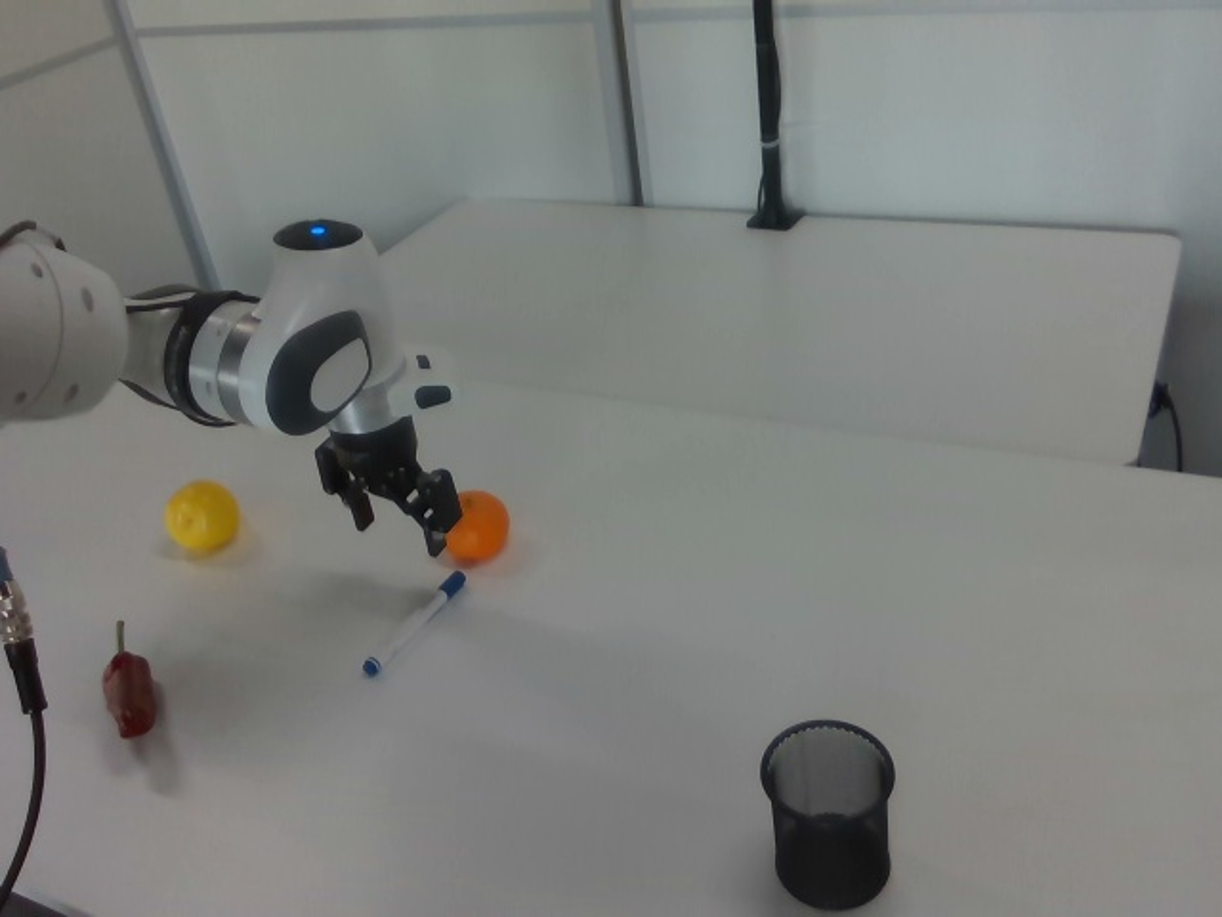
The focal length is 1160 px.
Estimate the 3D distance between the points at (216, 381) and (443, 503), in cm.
26.0
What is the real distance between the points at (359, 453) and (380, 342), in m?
0.12
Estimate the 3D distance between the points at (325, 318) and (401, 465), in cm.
19.7
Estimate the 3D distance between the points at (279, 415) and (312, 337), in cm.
6.5
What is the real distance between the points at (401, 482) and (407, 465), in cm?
2.0
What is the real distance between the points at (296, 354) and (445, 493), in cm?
24.7
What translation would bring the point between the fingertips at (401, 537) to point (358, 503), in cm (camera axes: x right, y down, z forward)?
-4.2, -3.5, -0.7
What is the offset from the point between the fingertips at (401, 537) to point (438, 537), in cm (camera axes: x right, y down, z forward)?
4.3, -0.3, -4.3
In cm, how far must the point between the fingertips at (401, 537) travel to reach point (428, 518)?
6.9
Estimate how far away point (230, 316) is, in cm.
89.7
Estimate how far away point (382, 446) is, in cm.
103.7
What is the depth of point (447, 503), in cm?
108.2
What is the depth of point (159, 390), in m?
0.92
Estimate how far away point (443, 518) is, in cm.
108.2
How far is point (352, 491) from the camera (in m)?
1.12
